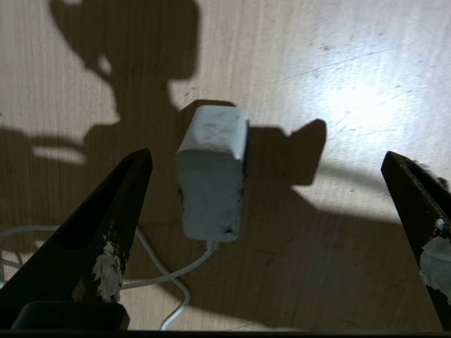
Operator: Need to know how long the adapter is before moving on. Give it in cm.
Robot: Roughly 7.0 centimeters.
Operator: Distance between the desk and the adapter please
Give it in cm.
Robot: 13.0 centimeters
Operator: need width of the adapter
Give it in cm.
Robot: It's about 3.0 centimeters across.
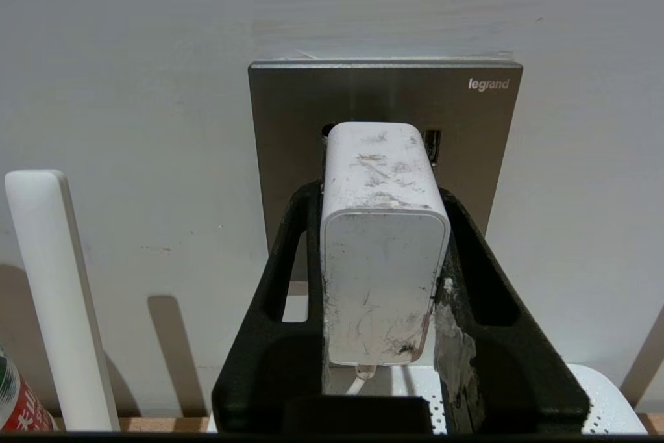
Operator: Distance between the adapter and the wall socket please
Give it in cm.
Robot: 6.5 centimeters
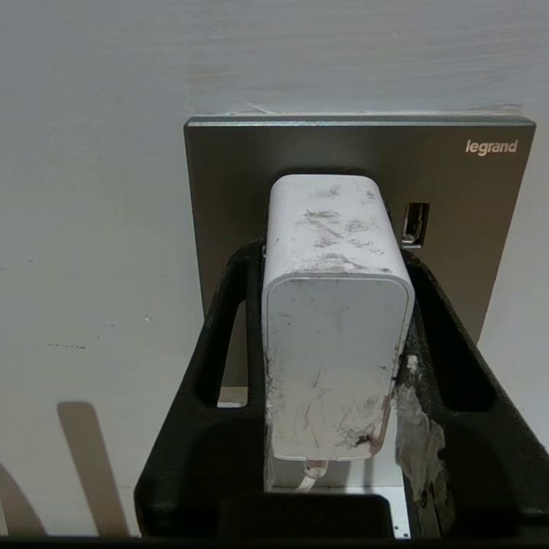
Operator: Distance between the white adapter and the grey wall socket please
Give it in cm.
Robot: 4.4 centimeters
